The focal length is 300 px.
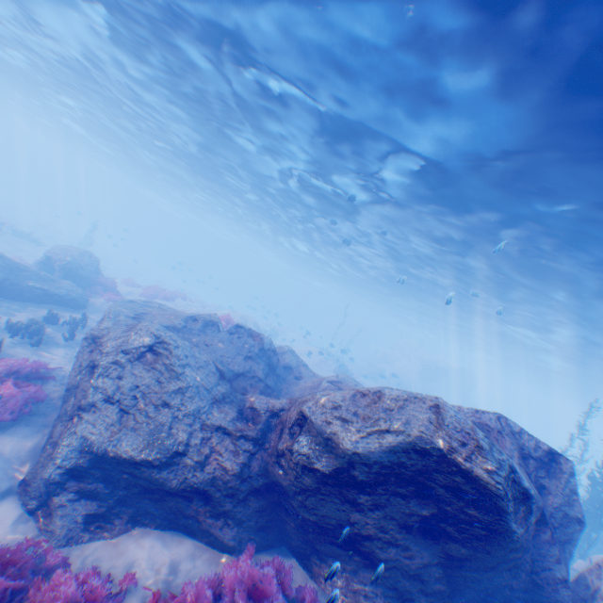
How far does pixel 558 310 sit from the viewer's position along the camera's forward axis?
17969 millimetres

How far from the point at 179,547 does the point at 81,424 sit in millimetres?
3271

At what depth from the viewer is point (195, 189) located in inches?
1395

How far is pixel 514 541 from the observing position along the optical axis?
4688 mm

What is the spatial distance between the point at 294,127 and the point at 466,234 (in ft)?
31.4

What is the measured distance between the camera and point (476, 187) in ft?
36.9

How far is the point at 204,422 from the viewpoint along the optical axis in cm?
667

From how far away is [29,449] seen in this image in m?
6.82

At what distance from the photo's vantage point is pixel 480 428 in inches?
251

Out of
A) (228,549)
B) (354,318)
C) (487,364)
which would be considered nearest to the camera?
(228,549)

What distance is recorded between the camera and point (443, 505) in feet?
16.6

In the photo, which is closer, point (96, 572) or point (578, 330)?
point (96, 572)

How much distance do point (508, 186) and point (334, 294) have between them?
59.3 metres

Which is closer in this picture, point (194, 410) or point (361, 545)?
point (361, 545)

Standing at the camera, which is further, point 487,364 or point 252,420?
point 487,364

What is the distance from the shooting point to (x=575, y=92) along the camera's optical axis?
263 inches

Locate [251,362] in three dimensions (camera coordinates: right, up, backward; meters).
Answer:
(-1.78, -2.15, -10.66)

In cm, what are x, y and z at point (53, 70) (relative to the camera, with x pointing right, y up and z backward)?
(-1733, 1615, -2105)

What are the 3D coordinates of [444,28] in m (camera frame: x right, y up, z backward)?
(3.19, 6.10, -6.74)

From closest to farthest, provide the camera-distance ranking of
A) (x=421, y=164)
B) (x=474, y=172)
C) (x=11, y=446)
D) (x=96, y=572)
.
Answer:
(x=96, y=572)
(x=11, y=446)
(x=474, y=172)
(x=421, y=164)

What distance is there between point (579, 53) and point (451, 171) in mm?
5073

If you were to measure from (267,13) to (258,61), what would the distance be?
6.71 feet

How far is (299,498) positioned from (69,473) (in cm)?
458
